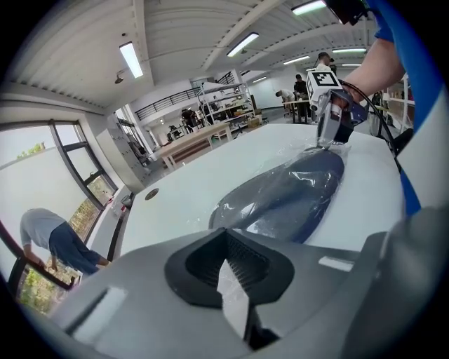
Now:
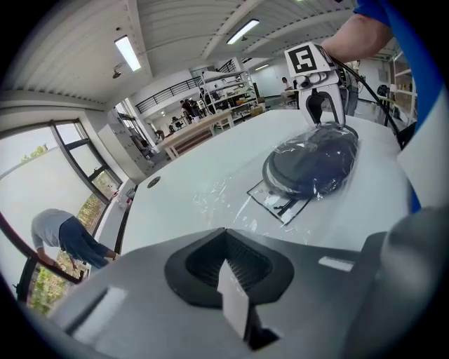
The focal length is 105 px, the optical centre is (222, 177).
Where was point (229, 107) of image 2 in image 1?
[227, 118]
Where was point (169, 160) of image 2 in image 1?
[166, 168]
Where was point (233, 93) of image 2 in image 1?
[231, 105]
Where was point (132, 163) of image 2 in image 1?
[128, 169]
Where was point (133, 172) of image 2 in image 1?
[129, 179]
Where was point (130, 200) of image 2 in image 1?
[125, 207]
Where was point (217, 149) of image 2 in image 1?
[218, 162]
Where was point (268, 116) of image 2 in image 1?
[267, 129]
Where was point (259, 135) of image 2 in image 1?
[259, 149]
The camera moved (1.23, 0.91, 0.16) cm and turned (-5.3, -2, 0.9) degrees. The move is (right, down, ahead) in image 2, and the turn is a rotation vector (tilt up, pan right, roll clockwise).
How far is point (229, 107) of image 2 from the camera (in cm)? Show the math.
In image 1: (227, 118)
Lens distortion: too large to triangulate
Depth ≈ 354.1 cm
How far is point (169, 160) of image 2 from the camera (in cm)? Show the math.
In image 1: (166, 168)
Lens distortion: too large to triangulate
Depth ≈ 331.9 cm
